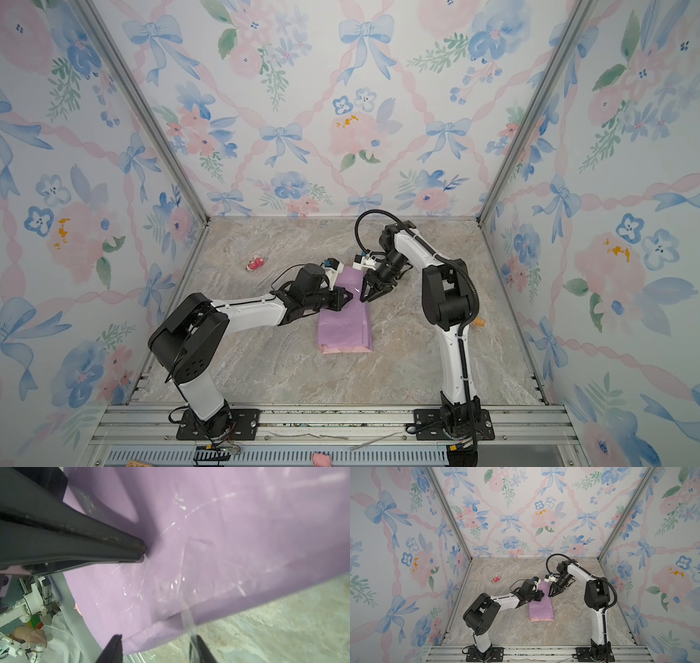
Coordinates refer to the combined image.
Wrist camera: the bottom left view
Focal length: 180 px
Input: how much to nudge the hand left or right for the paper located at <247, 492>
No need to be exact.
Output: Right by 2cm.
